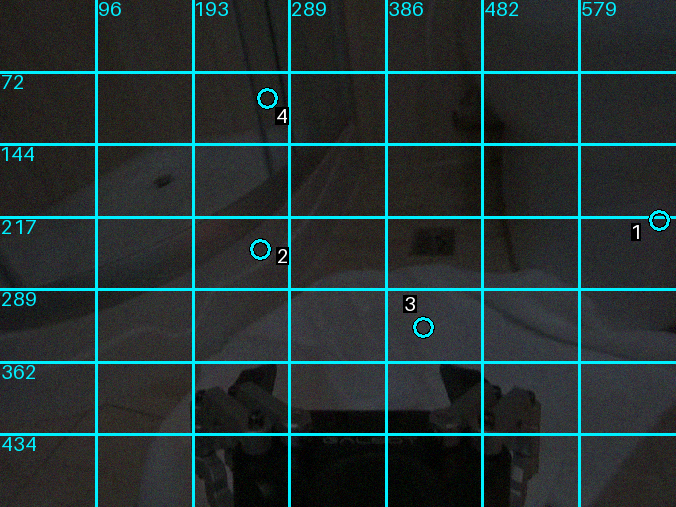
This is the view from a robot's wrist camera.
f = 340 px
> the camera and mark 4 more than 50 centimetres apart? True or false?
True
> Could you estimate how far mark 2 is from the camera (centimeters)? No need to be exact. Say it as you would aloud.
Seventy-six centimetres
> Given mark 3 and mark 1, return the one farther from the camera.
Mark 3
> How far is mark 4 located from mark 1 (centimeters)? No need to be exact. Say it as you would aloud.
Seventy centimetres
